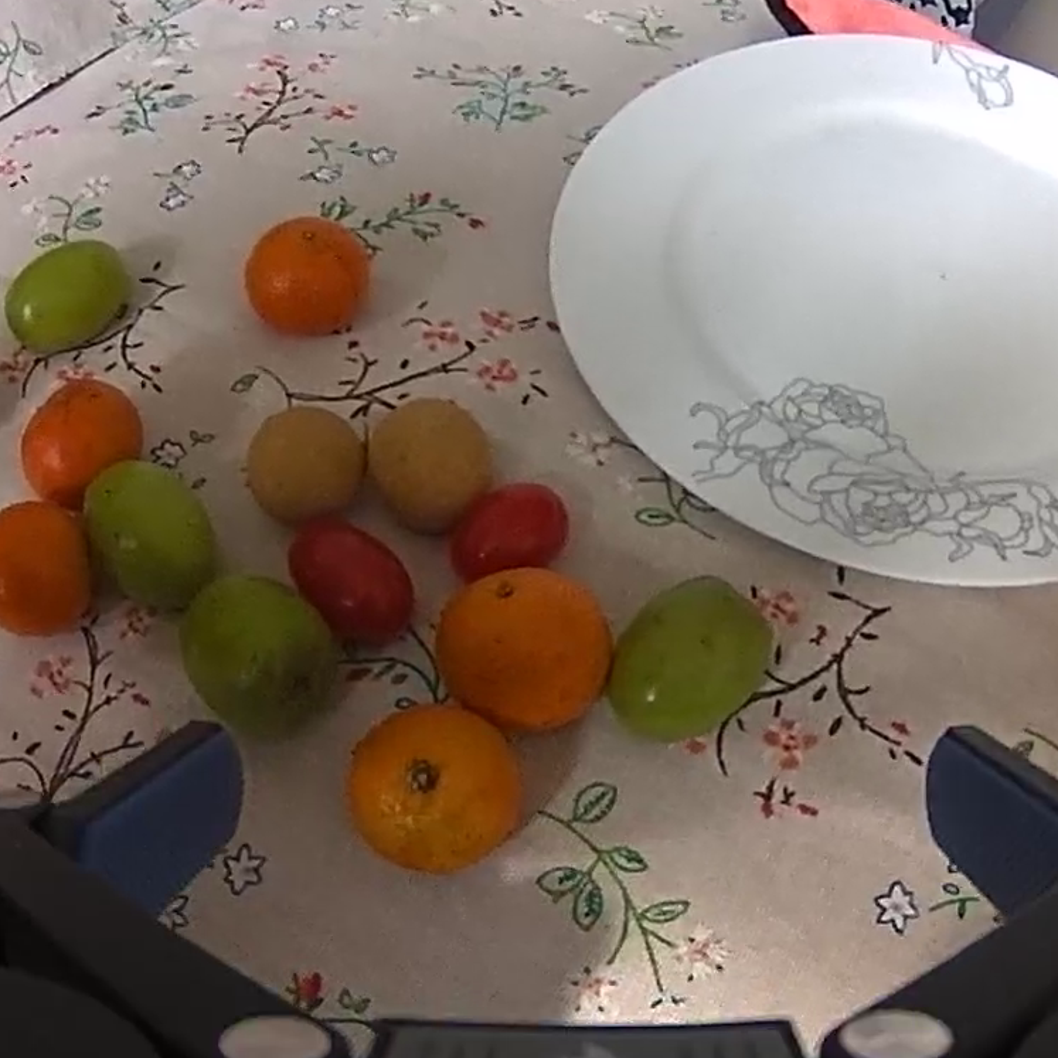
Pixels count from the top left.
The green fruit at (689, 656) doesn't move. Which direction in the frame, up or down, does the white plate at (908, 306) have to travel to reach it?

down

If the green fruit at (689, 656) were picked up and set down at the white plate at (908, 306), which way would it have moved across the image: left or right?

right

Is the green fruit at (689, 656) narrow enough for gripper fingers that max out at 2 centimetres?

no

